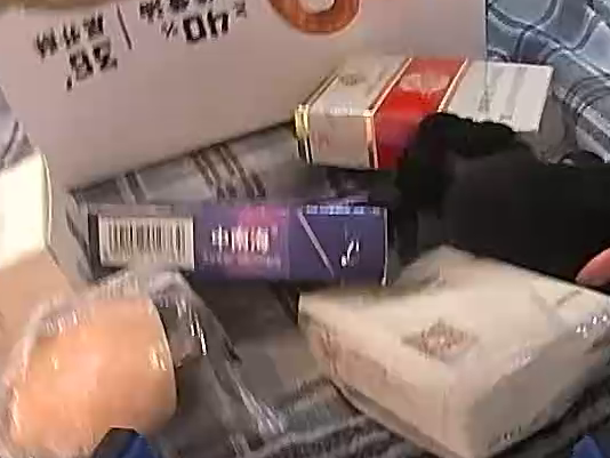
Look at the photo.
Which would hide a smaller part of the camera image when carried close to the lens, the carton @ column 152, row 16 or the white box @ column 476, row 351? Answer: the white box
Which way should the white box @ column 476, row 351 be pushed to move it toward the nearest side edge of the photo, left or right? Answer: right
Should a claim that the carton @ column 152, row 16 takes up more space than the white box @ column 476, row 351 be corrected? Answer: no
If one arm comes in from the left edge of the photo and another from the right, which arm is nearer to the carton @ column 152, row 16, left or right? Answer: left
